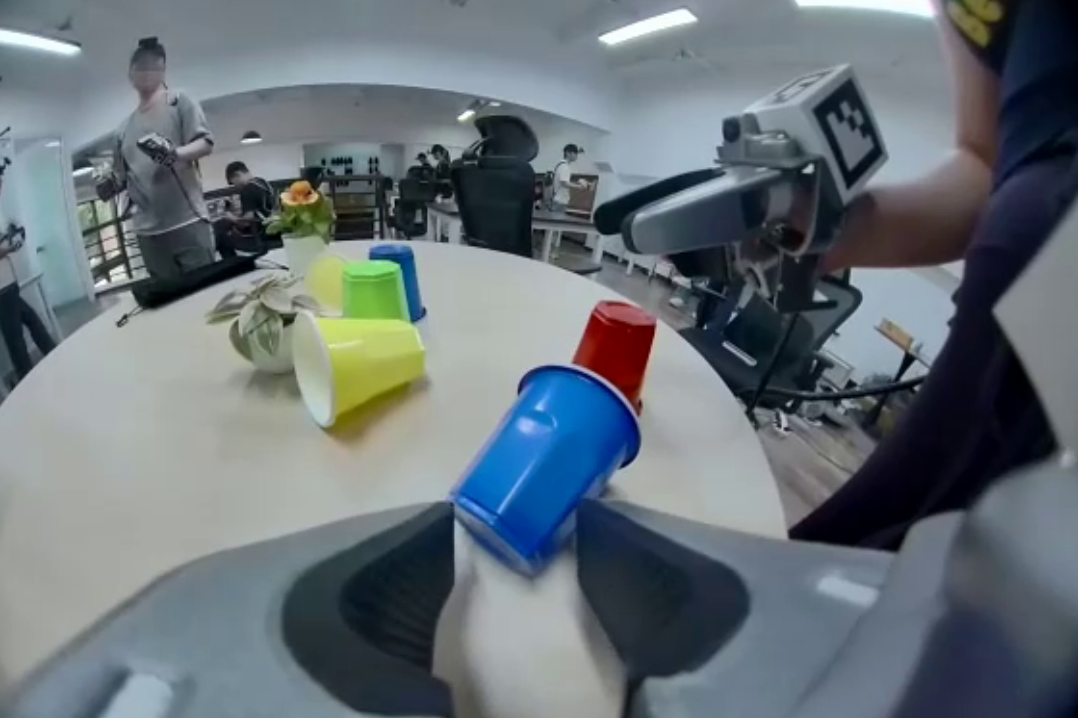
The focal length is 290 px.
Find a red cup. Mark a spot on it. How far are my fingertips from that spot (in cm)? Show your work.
Where the fingertips would meet: pixel (536, 494), depth ~ 11.0 cm
Red cup: pixel (616, 345), depth ~ 19.1 cm
Forward = object depth - fingertip depth = 19.1 - 11.0 = 8.1 cm
Right of the fingertips ~ 6.0 cm
Down from the fingertips ~ -6.4 cm
Total distance = sqrt(forward**2 + right**2 + down**2) = sqrt(8.1**2 + 6.0**2 + (-6.4)**2) = 11.9 cm
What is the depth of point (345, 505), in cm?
13.2
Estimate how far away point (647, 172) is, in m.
3.61
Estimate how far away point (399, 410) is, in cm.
19.9
